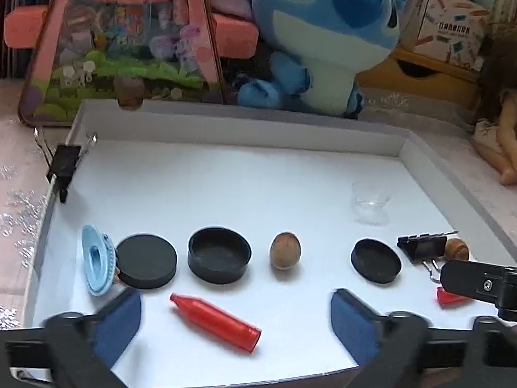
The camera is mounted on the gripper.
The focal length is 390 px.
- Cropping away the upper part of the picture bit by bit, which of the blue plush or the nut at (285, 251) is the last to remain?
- the nut
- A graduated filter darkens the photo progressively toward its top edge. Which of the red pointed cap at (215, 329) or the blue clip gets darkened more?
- the blue clip
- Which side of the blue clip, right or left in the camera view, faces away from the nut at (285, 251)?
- left
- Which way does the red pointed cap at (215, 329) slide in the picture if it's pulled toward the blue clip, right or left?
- left
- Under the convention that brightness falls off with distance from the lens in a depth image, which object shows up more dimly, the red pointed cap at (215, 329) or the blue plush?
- the blue plush
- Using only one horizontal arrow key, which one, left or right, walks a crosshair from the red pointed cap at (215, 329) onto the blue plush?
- right
